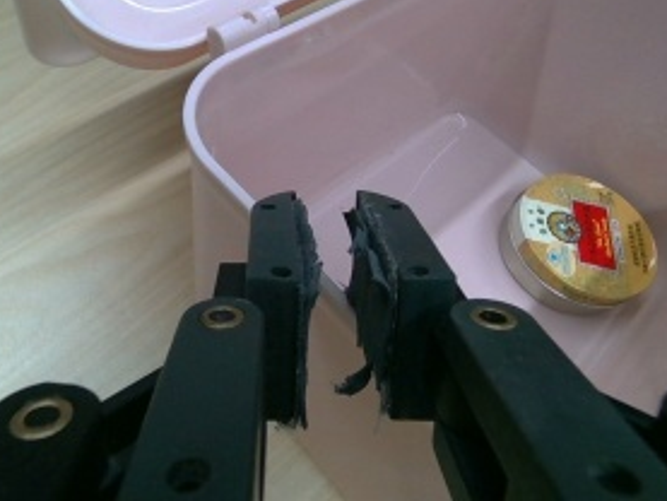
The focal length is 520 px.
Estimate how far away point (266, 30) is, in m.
0.14
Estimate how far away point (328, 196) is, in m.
0.27
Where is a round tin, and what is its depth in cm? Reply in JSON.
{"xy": [576, 242], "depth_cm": 24.9}
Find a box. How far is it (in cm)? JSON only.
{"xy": [559, 51], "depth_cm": 25.7}
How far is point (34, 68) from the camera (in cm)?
29.2
